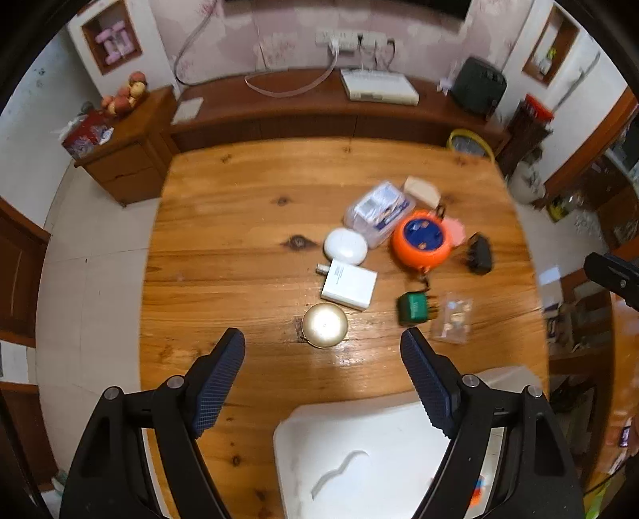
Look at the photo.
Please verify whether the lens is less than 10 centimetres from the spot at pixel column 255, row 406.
No
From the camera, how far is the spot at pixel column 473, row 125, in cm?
Around 85.8 centimetres
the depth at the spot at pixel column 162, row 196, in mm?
Around 331 millimetres
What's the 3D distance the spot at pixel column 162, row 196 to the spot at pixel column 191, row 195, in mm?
Around 59 millimetres
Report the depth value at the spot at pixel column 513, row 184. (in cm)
Around 113.4 centimetres
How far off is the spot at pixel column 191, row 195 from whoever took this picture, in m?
Around 0.333 metres
